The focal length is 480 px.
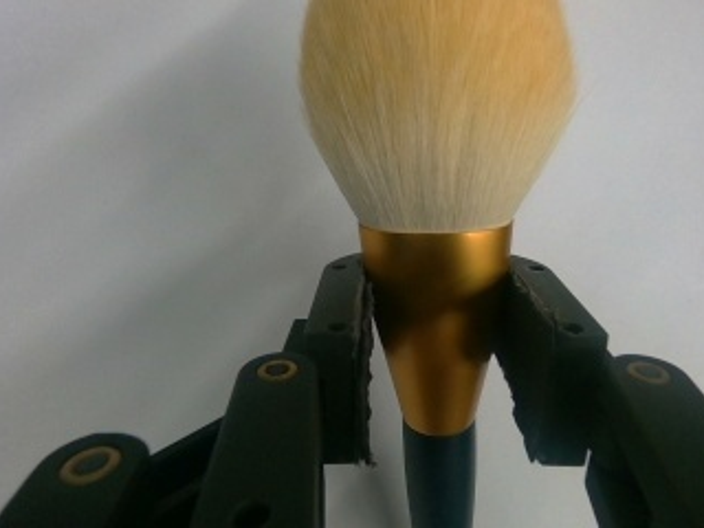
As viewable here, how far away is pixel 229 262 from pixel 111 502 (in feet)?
0.313

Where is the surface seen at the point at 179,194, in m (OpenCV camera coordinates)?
(-0.049, -0.020, 0.142)

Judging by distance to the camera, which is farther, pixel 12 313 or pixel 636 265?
pixel 636 265

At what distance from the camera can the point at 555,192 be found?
0.553 feet

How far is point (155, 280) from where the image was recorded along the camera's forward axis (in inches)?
5.48

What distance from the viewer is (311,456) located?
0.171ft

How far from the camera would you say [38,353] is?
5.20 inches

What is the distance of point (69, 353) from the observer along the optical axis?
13.3 centimetres

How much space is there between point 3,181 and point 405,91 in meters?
0.122

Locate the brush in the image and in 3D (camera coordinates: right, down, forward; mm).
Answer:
(436, 122), at (12, -19, 65)

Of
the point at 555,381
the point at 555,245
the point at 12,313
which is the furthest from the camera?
the point at 555,245

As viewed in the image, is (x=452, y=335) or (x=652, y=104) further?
(x=652, y=104)

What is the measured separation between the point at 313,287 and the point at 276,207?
0.027 m

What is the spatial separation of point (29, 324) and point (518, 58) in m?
0.135

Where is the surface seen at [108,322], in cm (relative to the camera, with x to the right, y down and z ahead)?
(-6.6, 1.6, 13.6)

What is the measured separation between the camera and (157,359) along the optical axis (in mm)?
138

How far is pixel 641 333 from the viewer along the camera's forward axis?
0.172 m

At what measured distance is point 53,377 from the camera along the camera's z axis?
132 mm
